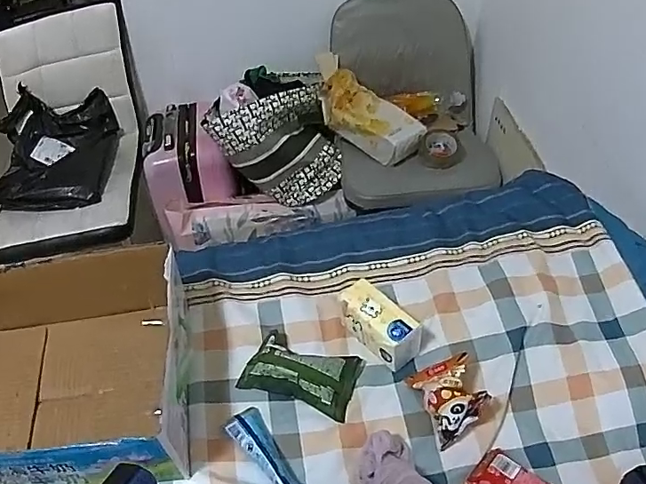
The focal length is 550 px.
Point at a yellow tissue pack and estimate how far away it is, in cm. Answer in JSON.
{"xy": [382, 320], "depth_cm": 60.3}
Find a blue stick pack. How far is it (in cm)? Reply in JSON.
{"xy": [283, 479], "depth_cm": 52.0}
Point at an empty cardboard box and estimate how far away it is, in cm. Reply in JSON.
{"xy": [35, 375], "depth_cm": 58.5}
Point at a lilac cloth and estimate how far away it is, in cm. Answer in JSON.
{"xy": [406, 479], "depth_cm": 51.8}
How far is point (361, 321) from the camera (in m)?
0.613
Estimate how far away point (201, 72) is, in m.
1.384
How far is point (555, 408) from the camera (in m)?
0.614
